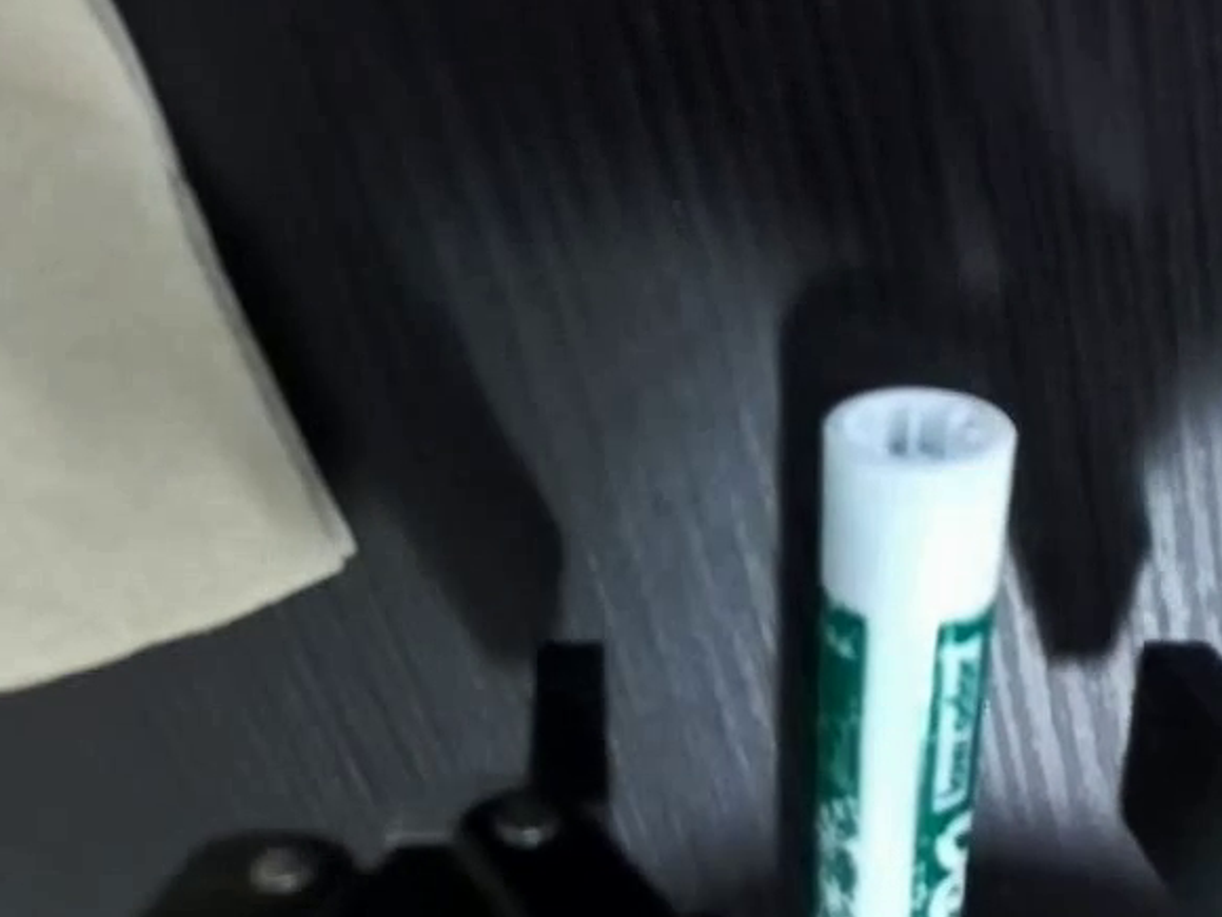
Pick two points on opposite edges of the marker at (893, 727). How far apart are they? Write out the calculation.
Actual size ~ 1.7 cm
Edges: (810, 724), (981, 732)
Size in the image = sqrt((981 - 810)**2 + (732 - 724)**2) = 171 px
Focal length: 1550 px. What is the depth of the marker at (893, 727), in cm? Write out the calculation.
Depth = focal length * actual size / size in the image = 1550 * 1.7 / 171 = 15.4 cm
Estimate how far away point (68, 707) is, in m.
0.18
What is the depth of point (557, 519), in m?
0.16
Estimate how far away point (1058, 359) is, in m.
0.15
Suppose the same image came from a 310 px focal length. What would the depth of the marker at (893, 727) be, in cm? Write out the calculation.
Depth = focal length * actual size / size in the image = 310 * 1.7 / 171 = 3.1 cm
